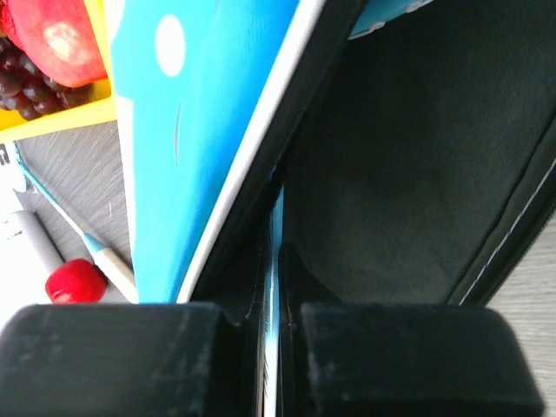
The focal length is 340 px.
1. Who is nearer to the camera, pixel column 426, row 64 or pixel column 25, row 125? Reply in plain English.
Checking pixel column 426, row 64 against pixel column 25, row 125, the one with less depth is pixel column 426, row 64.
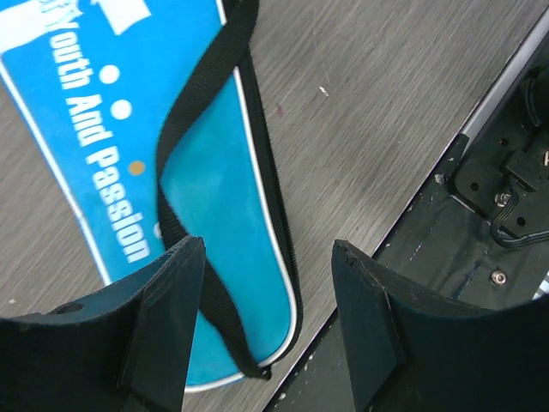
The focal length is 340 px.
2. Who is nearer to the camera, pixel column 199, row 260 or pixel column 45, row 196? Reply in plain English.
Checking pixel column 199, row 260 against pixel column 45, row 196, the one with less depth is pixel column 199, row 260.
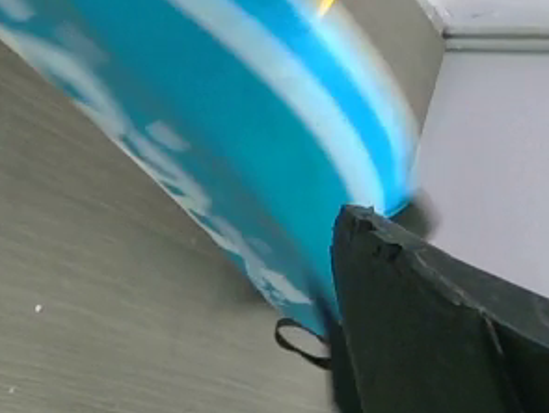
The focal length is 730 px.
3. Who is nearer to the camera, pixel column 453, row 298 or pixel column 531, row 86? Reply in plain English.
Checking pixel column 453, row 298 against pixel column 531, row 86, the one with less depth is pixel column 453, row 298.
